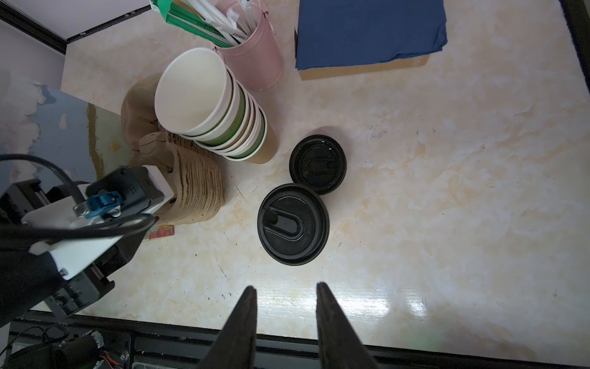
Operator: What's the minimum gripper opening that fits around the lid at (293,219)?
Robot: 0.083 meters
